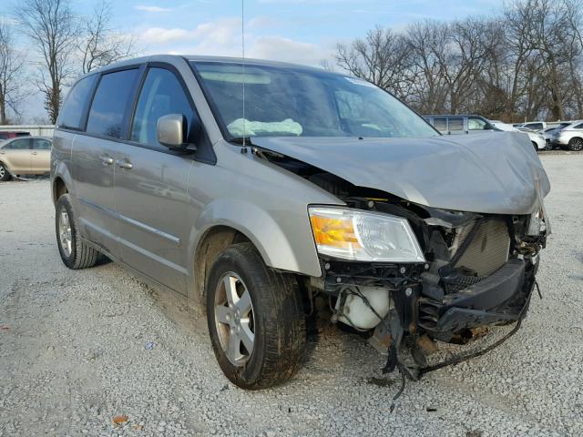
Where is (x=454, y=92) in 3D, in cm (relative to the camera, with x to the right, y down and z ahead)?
(1945, -1509, 6594)

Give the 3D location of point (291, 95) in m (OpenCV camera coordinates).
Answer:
(0.00, -0.83, 3.69)

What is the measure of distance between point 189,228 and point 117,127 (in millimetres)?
1464

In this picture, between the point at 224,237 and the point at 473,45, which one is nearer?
the point at 224,237

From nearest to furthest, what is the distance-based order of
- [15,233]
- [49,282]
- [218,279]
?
[218,279]
[49,282]
[15,233]

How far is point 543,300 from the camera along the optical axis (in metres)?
4.40

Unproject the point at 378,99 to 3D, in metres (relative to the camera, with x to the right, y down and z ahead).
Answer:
(0.68, -0.92, 4.29)

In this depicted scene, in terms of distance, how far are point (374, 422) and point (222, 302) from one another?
1.04m

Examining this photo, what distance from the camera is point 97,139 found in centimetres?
451

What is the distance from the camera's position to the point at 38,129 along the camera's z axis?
39.5 m

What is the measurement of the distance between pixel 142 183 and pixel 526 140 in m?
2.50

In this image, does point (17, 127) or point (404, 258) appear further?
point (17, 127)

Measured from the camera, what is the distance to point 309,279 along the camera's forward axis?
2.71m

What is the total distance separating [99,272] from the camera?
5375mm

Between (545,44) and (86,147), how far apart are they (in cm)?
6072

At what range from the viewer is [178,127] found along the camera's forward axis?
10.2ft

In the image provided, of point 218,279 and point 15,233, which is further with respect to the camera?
point 15,233

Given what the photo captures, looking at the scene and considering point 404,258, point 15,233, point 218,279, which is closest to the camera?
point 404,258

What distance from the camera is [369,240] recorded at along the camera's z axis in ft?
8.18

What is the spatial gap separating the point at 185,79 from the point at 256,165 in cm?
103

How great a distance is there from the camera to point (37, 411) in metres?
2.79

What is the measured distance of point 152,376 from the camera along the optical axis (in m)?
3.18

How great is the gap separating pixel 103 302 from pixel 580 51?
201ft
